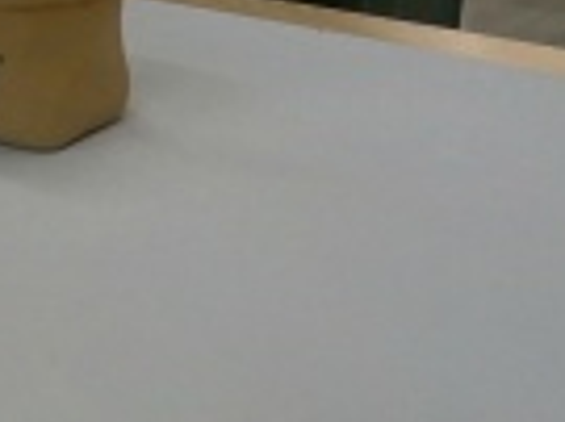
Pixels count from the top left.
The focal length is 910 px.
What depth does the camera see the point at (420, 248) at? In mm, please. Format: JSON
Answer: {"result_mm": 299}
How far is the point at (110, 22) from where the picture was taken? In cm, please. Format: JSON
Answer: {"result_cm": 36.6}
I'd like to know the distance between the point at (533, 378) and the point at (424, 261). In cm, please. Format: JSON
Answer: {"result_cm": 6.2}
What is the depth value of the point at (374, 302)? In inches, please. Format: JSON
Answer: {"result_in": 10.7}
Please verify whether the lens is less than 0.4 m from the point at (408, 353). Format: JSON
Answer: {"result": true}
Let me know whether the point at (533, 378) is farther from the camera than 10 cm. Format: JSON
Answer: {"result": true}
